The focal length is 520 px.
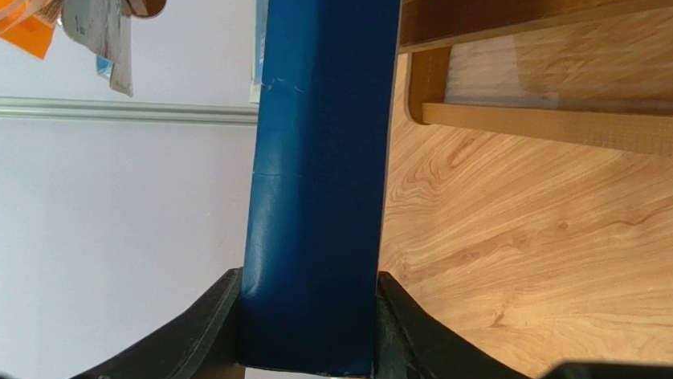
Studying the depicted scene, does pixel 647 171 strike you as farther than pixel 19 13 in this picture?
Yes

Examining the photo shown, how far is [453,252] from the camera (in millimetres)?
510

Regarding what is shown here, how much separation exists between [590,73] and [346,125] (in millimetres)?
268

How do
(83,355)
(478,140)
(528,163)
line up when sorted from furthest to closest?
(83,355) → (478,140) → (528,163)

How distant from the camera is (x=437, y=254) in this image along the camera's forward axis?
0.540m

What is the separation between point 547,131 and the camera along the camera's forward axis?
1.142ft

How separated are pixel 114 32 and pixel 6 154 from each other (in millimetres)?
835

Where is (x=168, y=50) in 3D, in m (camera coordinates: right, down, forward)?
(-0.328, -0.270, 1.000)

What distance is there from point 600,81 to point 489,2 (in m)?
0.187

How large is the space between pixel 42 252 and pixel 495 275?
0.856 meters

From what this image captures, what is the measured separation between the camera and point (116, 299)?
95.6cm

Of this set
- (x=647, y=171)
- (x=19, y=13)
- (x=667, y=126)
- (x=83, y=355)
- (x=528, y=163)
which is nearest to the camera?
(x=19, y=13)

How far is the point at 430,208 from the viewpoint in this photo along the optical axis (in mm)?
559

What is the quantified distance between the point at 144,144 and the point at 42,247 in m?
0.282

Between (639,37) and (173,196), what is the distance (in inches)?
35.52

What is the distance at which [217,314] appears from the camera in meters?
0.102

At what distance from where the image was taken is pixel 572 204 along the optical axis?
0.357 meters

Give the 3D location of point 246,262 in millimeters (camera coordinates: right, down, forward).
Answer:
(-21, 17, 120)

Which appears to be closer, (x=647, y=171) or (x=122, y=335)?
(x=647, y=171)

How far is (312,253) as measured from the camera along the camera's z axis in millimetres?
117

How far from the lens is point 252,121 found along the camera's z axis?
1.128 metres

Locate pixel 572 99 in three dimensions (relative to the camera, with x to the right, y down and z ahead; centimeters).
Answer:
(15.1, -5.7, 34.6)
